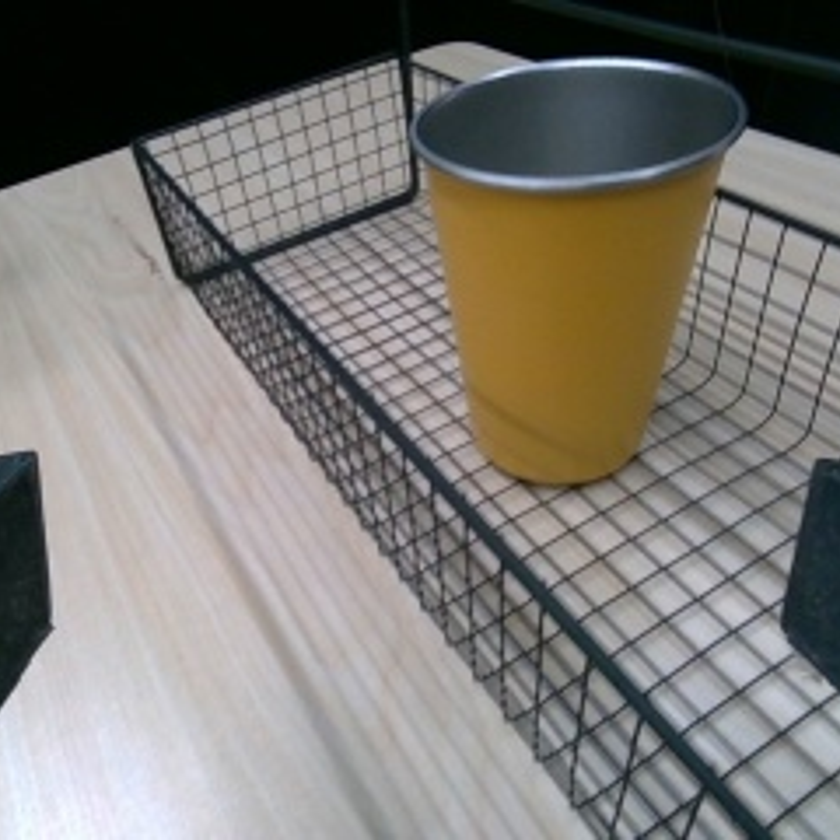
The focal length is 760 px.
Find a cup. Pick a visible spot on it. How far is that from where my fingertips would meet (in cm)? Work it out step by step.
Where the fingertips would meet: pixel (398, 464), depth ≈ 11.2 cm
Cup: pixel (568, 285), depth ≈ 19.2 cm
Ahead = object depth − fingertip depth = 19.2 − 11.2 = 8.0 cm
Right of the fingertips ≈ 4.9 cm
Down from the fingertips ≈ -4.0 cm
Total distance = √(ahead² + right² + down²) = √(8.0² + 4.9² + (-4.0)²) = 10.2 cm
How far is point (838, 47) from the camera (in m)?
1.317
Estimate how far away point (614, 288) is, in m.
0.192
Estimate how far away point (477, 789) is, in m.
0.189
